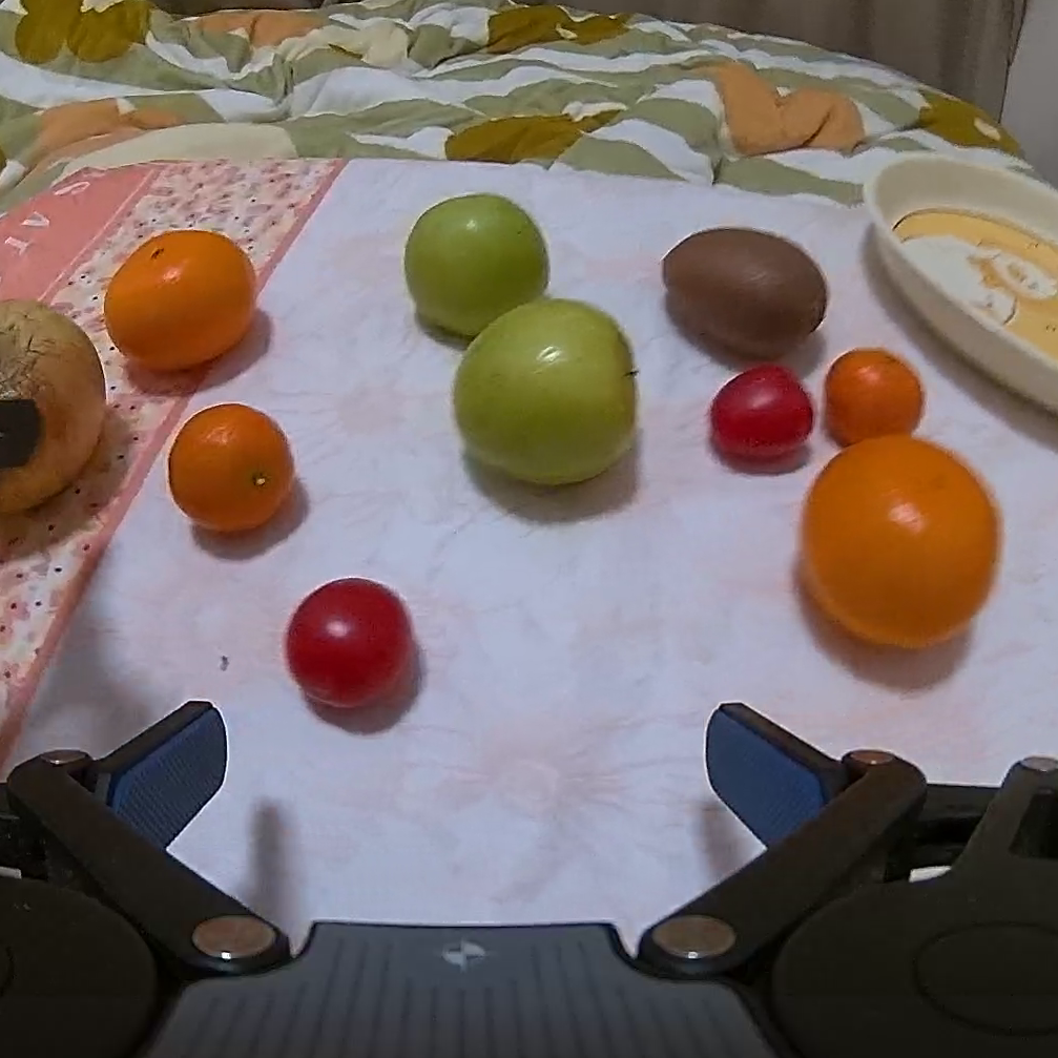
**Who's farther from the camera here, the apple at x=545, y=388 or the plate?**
The plate, by depth.

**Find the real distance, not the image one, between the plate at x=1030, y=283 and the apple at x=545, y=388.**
The distance is about 0.290 meters.

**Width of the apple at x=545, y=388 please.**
About 0.051 meters, judging by the image.

